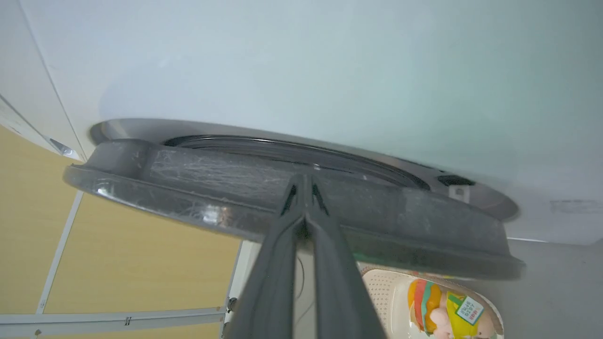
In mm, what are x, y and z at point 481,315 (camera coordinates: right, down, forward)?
(349, 287, 427)

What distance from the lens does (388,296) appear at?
0.634 metres

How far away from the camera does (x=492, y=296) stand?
0.471m

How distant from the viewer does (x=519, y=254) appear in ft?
1.558

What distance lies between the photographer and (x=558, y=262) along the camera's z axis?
0.432 m

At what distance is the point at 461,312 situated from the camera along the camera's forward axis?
17.34 inches

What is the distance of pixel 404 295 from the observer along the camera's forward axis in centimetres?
61.0

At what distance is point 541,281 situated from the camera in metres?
0.442

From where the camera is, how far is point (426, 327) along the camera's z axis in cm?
48.7

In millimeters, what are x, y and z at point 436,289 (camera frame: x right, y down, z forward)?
(293, 265, 488)

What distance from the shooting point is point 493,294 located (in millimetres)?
472
